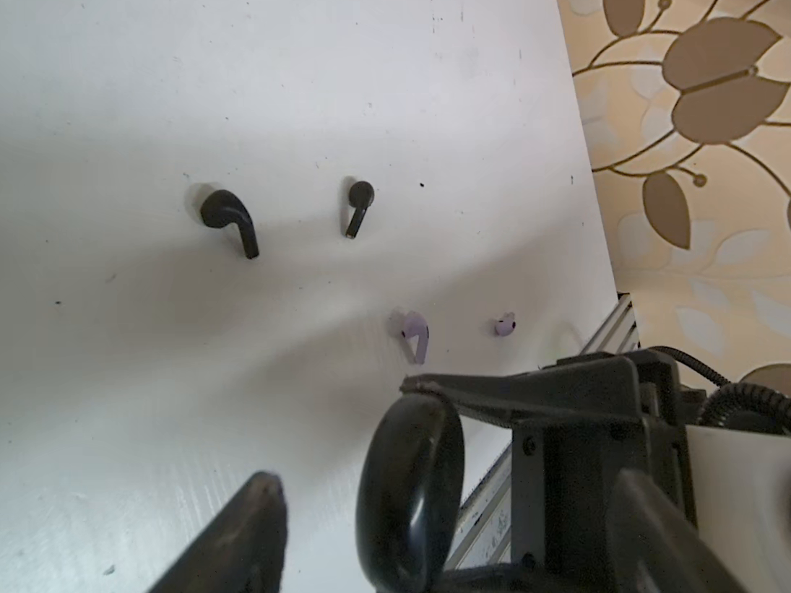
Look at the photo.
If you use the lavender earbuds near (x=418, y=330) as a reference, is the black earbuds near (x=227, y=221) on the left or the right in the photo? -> left
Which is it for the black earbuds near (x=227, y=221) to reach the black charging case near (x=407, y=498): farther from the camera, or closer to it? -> closer
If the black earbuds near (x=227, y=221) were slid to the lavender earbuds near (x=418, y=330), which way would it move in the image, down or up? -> down
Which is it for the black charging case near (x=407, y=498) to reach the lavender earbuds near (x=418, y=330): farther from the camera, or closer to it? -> farther
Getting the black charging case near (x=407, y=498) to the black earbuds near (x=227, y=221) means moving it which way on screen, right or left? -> left
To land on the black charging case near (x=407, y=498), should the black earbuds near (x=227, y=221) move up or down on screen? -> down
